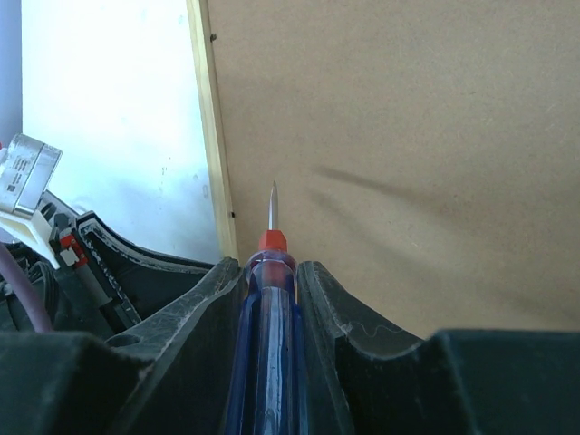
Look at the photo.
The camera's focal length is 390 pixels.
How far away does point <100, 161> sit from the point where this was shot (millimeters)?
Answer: 443 mm.
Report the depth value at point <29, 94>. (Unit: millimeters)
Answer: 552 mm.
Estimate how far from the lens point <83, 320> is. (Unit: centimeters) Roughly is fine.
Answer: 23 cm.
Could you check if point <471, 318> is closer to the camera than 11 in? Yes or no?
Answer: Yes.
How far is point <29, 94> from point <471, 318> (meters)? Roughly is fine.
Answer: 0.63 m.
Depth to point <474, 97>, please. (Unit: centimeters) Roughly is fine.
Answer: 19 cm.
